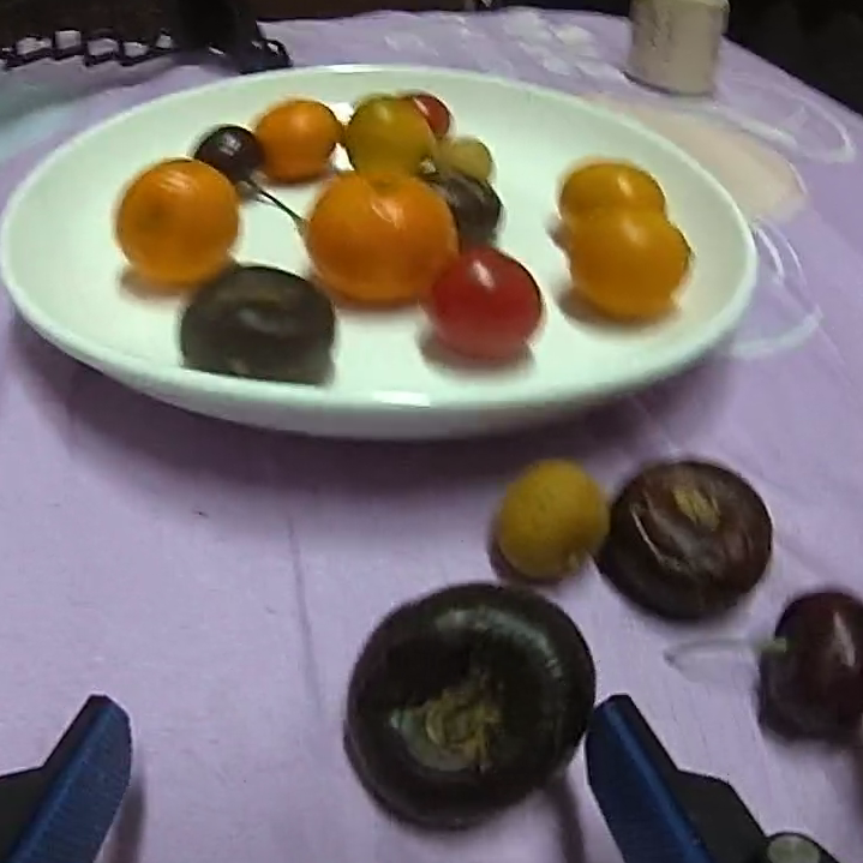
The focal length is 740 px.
Input: Reading the scene right to left like a line of text, which comes first, the red tomato at x=481, y=300 or the pale drink can at x=676, y=28?
Output: the pale drink can
Input: If the wrist rolled 180 degrees so the camera is upside down, would the pale drink can at x=676, y=28 show up to the left or right of the red tomato at x=481, y=300?
Output: left
Input: If this image were split down the middle into two tiles, which tile would lack the pale stem at x=725, y=647, left or right?
Output: left
Input: To centre the pale stem at x=725, y=647 in the next shot, should the wrist yaw right or left?
Output: right
Input: Treated as a south-up map, would the red tomato at x=481, y=300 lie to the south of the pale stem at x=725, y=647?
Output: yes
